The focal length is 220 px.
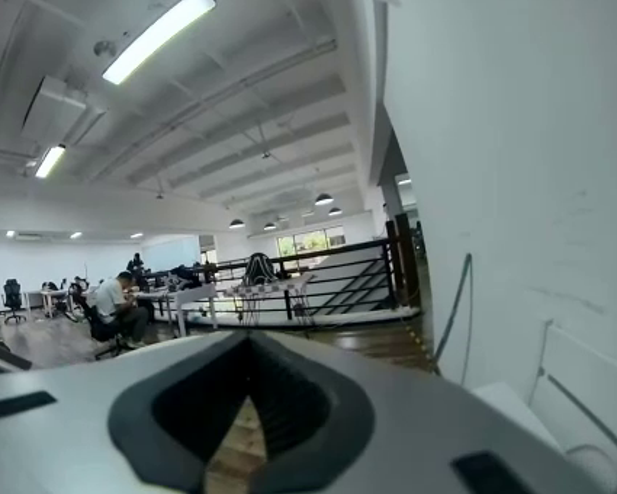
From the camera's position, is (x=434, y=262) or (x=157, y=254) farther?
(x=157, y=254)

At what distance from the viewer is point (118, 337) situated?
79.94 inches

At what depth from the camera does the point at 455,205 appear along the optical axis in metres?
0.92

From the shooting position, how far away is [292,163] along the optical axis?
4.76 metres

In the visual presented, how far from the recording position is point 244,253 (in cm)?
504.7

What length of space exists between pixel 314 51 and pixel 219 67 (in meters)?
1.16

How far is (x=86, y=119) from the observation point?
1294mm

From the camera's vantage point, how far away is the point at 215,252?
4.78 metres

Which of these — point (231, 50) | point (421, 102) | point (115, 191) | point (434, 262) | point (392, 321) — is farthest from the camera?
point (115, 191)

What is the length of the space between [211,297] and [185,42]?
340.3 centimetres

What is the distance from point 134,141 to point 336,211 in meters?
4.34

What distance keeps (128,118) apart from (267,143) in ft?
8.87

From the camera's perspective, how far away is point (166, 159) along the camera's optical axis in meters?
3.71

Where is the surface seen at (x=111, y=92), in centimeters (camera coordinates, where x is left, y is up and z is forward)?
(229.6, 189.3, 155.9)

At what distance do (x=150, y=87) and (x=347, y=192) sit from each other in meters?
4.58

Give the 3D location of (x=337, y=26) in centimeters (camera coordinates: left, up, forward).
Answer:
(-42.6, 211.5, 159.9)

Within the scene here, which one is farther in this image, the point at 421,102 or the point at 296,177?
the point at 296,177

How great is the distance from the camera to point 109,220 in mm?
3336

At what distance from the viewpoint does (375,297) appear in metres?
3.08

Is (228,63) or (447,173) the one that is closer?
(447,173)

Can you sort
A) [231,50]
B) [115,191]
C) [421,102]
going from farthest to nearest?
[115,191] > [231,50] > [421,102]

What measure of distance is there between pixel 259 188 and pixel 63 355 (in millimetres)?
4970

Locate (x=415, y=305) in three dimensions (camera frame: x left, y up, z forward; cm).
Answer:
(-133.0, -72.1, 267.9)
